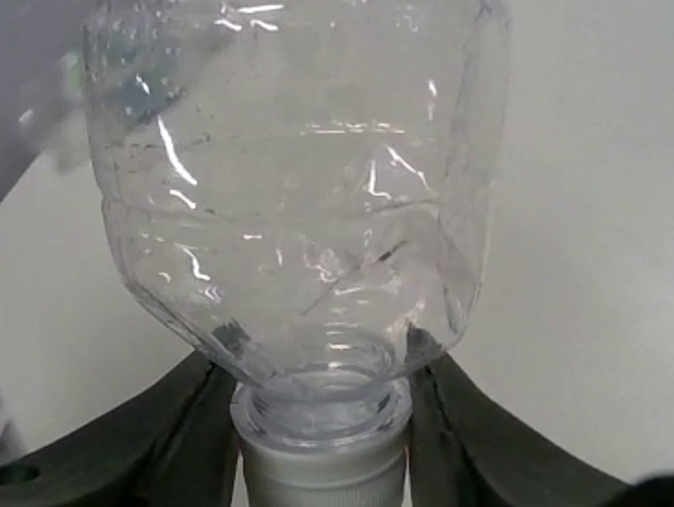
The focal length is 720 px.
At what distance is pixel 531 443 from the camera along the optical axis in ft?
0.289

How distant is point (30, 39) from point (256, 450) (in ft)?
2.173

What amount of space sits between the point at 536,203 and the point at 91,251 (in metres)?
0.373

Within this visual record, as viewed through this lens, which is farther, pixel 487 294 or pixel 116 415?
pixel 487 294

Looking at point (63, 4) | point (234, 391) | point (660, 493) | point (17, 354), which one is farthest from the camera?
point (63, 4)

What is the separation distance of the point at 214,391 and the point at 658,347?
30.8cm

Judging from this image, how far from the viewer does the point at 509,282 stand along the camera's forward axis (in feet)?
1.357

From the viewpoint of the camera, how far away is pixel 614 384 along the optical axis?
366 mm

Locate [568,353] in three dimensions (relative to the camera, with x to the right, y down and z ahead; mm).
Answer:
(124, 53, 383)

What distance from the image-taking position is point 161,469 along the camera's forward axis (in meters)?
0.081

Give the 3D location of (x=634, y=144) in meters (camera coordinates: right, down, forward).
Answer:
(0.169, -0.062, 0.405)

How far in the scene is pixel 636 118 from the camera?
0.410 metres

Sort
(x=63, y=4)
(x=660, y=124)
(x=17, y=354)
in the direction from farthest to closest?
(x=63, y=4), (x=17, y=354), (x=660, y=124)

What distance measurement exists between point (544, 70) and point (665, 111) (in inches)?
3.21

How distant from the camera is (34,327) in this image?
0.610 meters

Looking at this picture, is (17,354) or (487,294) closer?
(487,294)

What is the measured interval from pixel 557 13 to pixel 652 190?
5.61 inches

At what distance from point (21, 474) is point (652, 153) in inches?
15.42

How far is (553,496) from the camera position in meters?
0.068

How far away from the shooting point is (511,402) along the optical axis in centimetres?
38.9

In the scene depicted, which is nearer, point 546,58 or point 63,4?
point 546,58

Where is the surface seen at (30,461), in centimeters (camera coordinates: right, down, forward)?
(-3.5, 2.4, 8.2)

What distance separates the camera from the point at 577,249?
0.400 metres
